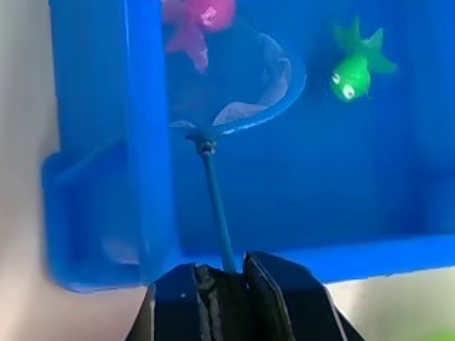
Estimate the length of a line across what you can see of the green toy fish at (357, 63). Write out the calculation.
Physical span ≈ 2.9 cm
Edges: (344, 27), (368, 91)
Span in the image = √((368 - 344)² + (91 - 27)²) = 68 px
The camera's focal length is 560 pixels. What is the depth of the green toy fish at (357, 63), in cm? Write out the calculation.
Depth = focal length × physical span / span in the image = 560 × 2.9 / 68 = 23.9 cm
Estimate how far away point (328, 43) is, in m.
0.238
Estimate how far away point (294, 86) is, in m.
0.179
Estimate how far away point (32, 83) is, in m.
0.193
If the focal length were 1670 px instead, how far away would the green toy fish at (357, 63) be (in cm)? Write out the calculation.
Depth = focal length × physical span / span in the image = 1670 × 2.9 / 68 = 71.2 cm
